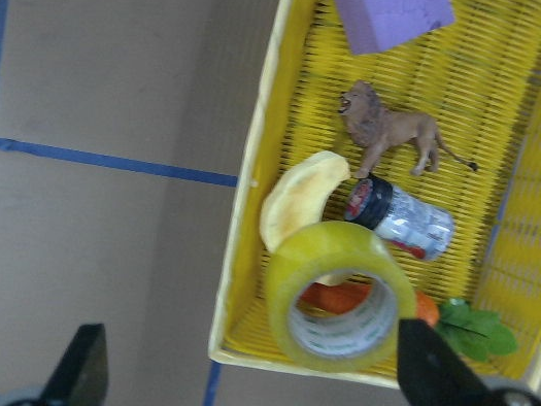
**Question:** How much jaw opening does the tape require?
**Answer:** 4.2 inches

